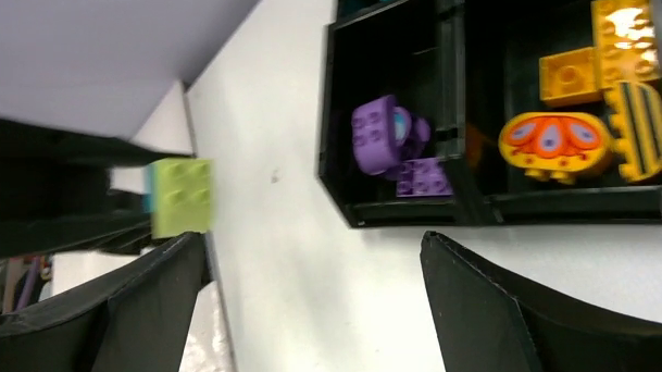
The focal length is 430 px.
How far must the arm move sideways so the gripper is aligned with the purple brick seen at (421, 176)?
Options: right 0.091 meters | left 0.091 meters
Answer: right 0.091 meters
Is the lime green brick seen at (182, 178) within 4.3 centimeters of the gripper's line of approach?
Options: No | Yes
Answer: No
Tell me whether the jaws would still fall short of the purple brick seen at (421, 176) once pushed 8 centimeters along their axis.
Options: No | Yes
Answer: Yes
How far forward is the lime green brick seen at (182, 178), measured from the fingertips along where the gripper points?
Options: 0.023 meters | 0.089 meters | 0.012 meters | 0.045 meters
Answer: 0.089 meters
